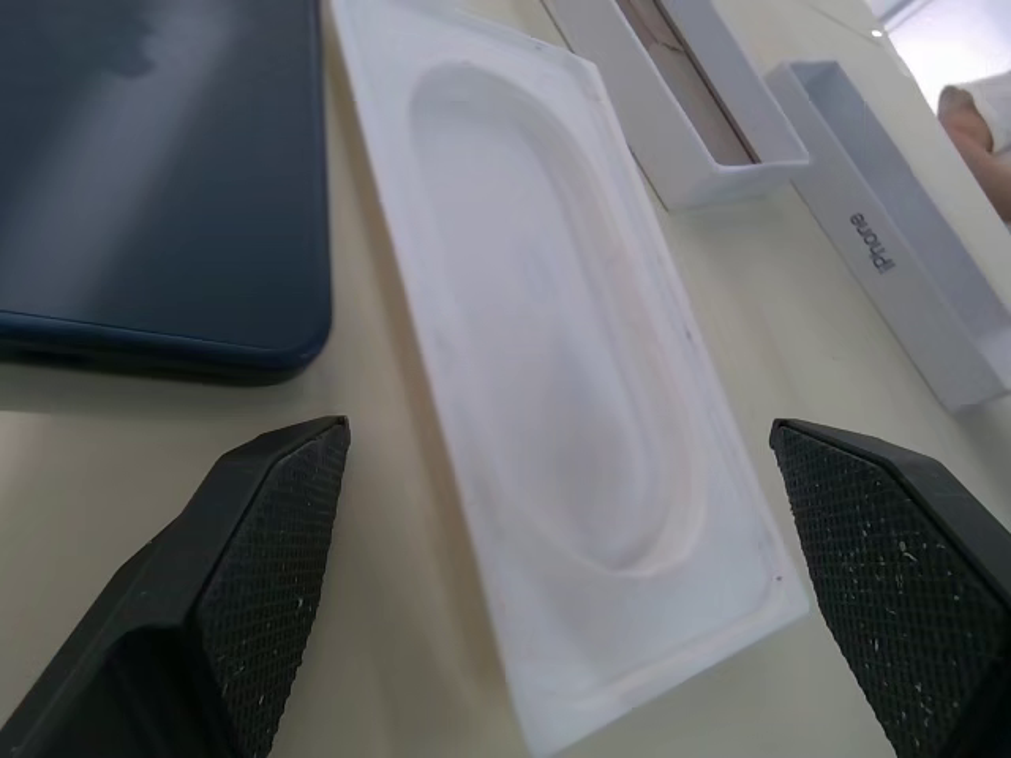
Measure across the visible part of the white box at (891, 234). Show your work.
Physical size ≈ 18.2 cm
Opposite edges: (780, 69), (1000, 394)
Apparent size = √((1000 − 780)² + (394 − 69)²) = 392 px
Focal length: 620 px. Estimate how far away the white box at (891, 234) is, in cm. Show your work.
Depth = focal length × physical size / apparent size = 620 × 18.2 / 392 = 28.8 cm
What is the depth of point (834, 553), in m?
0.08
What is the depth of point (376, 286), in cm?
11.9
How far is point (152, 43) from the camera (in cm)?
10.4
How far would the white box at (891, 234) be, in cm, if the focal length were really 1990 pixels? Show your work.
Depth = focal length × physical size / apparent size = 1990 × 18.2 / 392 = 92.4 cm
